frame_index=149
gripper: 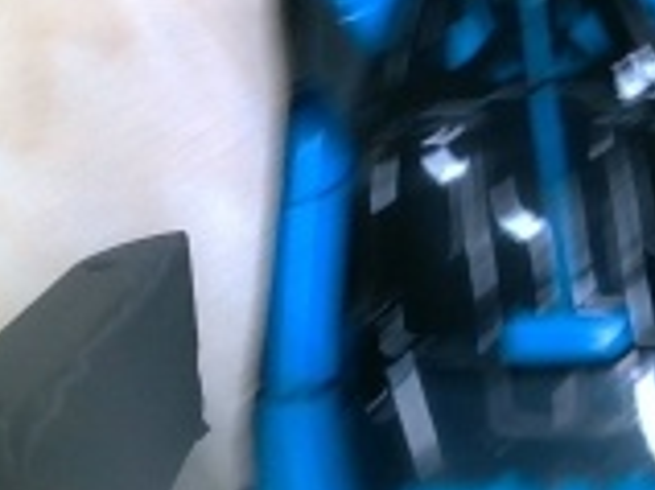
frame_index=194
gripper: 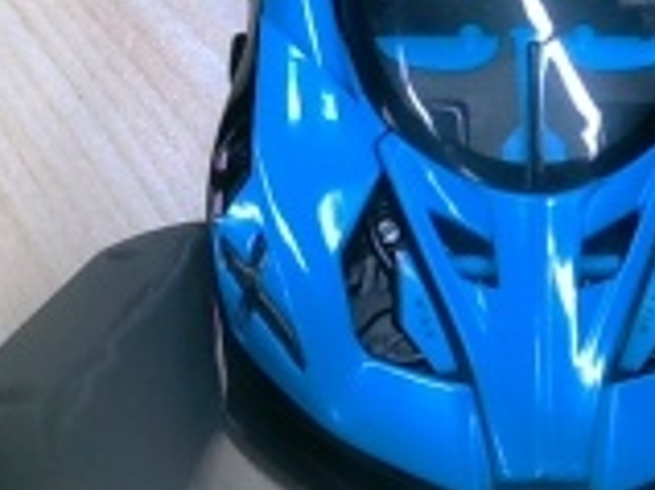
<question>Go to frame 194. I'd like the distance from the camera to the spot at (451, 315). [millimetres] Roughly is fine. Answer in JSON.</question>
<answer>{"estimate_mm": 76}</answer>
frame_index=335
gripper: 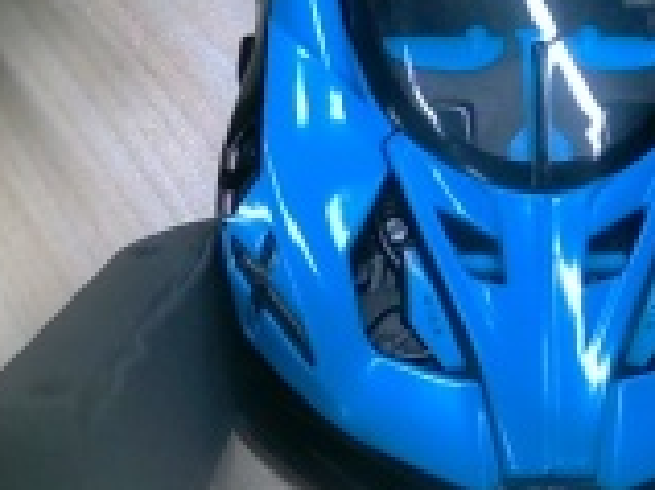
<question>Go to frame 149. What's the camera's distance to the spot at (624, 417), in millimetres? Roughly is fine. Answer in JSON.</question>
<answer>{"estimate_mm": 86}</answer>
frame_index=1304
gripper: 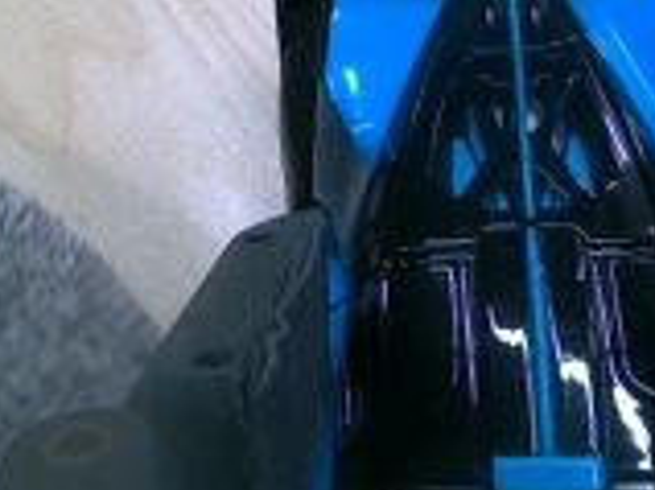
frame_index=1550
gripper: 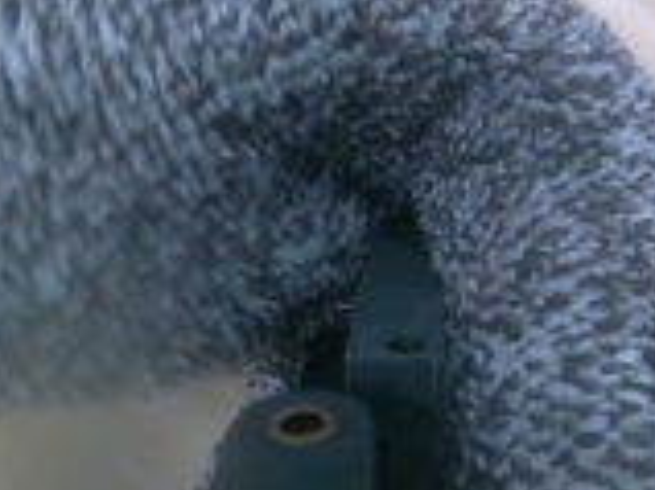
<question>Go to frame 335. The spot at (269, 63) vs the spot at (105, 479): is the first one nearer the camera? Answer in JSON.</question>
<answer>{"estimate": false}</answer>
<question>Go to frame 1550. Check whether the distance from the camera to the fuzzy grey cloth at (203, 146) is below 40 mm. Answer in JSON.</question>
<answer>{"estimate": false}</answer>
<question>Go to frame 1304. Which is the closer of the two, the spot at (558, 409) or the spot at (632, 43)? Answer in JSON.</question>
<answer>{"estimate": "spot at (558, 409)"}</answer>
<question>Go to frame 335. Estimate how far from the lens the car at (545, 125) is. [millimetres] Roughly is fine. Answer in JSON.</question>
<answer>{"estimate_mm": 84}</answer>
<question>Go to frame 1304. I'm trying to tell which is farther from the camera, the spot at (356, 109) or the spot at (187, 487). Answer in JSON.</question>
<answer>{"estimate": "spot at (356, 109)"}</answer>
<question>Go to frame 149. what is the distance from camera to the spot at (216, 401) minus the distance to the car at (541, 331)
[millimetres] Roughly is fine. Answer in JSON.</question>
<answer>{"estimate_mm": 30}</answer>
